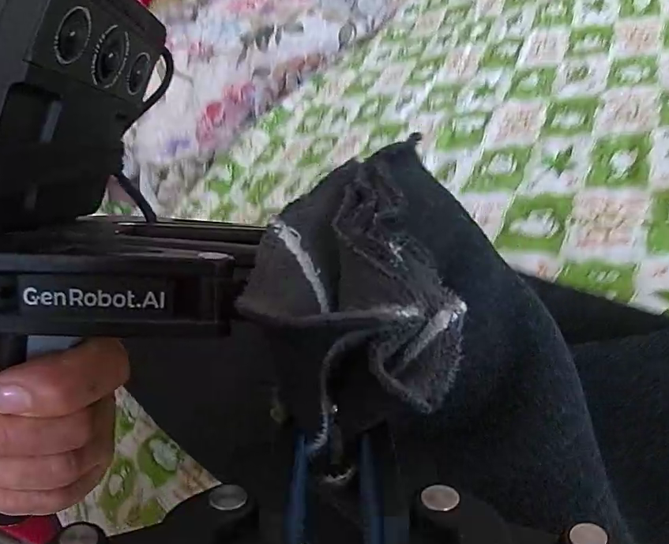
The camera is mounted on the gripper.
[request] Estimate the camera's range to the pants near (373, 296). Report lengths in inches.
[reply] Somewhere near 3.9 in.
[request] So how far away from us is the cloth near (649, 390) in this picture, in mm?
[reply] I'd estimate 128 mm.
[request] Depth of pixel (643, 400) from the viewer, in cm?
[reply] Its depth is about 12.8 cm.
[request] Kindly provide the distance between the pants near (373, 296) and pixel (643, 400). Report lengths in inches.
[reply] They're about 4.0 in apart.
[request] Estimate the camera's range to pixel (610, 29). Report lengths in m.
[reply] About 0.295 m from the camera.
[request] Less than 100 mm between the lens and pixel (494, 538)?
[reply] Yes
